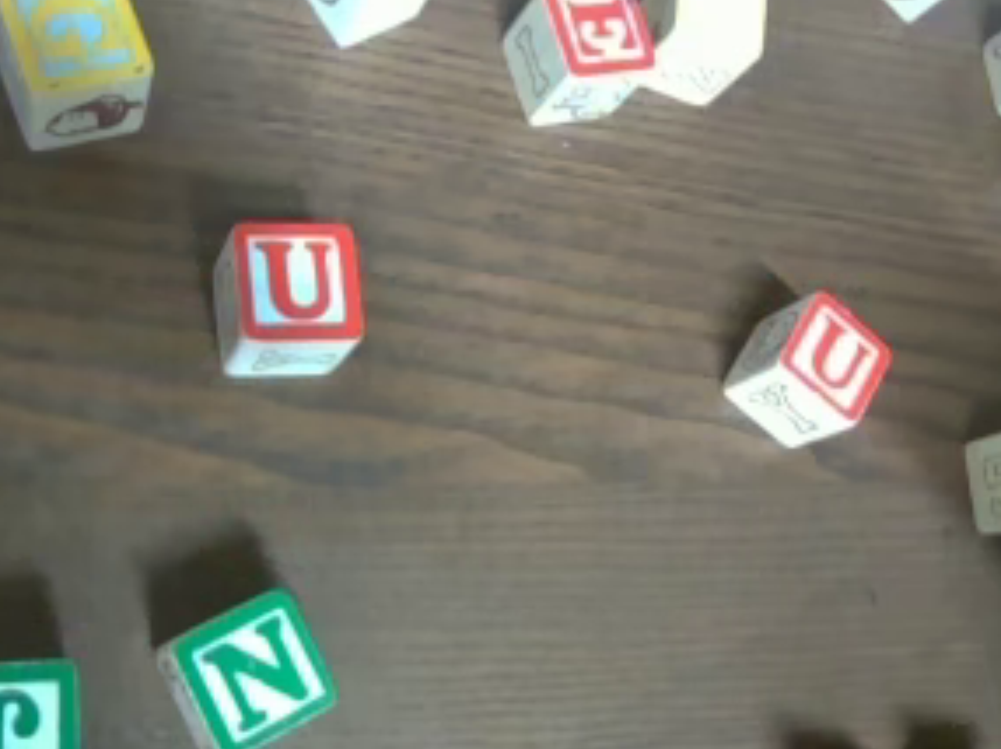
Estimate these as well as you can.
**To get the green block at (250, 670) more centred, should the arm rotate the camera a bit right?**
no

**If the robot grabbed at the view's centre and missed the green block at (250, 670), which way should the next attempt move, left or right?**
left

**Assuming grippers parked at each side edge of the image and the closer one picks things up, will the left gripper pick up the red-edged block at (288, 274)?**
yes

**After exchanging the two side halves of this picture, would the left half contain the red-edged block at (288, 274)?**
no

